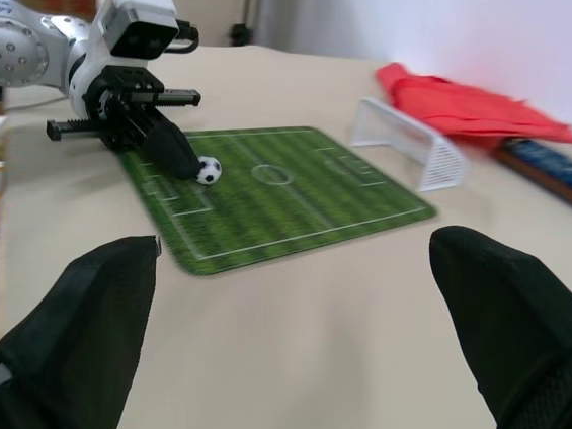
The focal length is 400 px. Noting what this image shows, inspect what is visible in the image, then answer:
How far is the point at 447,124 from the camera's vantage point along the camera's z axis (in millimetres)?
538

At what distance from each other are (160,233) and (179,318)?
0.074 m

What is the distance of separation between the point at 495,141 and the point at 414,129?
8.51 inches

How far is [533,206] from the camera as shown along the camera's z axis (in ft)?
1.382

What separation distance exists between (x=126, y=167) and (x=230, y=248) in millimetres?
128

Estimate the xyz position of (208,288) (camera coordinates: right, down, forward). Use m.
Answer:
(-0.045, 0.043, 0.227)

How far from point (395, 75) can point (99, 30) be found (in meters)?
0.571

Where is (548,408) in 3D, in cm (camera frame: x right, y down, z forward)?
(4.2, 3.1, 6.2)

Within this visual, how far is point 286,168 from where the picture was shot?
0.376 meters

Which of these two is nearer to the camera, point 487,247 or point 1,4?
point 487,247

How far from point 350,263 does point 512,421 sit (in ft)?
0.665

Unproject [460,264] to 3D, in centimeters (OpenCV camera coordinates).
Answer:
(3.7, 1.1, 8.6)

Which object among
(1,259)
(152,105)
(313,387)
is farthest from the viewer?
(152,105)

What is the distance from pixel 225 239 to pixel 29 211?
0.130 m

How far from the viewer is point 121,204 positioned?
0.282 m

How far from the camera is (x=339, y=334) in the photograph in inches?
8.48

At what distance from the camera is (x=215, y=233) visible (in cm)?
27.0

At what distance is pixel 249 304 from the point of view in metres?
0.223

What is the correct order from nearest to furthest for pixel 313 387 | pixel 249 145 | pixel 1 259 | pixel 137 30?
pixel 313 387 < pixel 1 259 < pixel 137 30 < pixel 249 145

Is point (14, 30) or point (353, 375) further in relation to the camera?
point (14, 30)

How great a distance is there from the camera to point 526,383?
6.6 cm

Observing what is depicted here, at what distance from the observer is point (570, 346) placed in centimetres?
5.8
